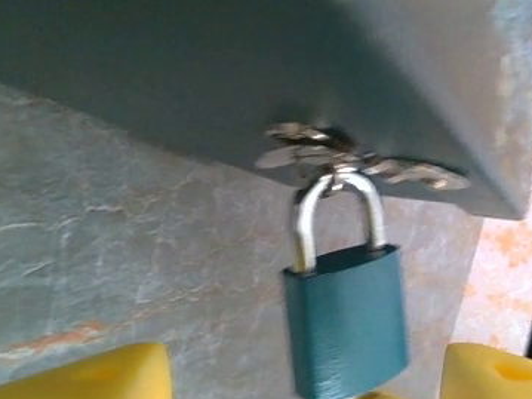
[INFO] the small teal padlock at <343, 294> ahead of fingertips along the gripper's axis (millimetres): 14
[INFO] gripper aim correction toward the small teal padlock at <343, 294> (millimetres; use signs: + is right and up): (7, 5)
